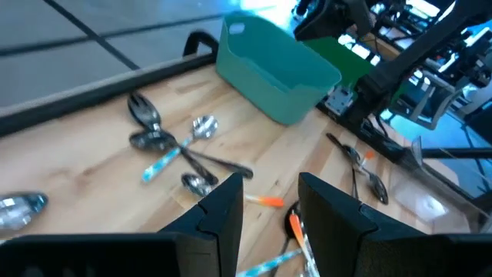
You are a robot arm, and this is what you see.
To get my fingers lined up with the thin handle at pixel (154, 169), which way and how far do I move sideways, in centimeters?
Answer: 14.2 to the left
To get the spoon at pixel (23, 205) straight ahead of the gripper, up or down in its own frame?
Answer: down
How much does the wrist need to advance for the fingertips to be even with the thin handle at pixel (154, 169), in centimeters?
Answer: 21.7
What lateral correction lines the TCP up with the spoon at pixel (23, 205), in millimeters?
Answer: 251 to the left
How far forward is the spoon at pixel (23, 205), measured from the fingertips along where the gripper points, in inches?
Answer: 5.0
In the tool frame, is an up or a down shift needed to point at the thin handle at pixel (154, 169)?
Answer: down
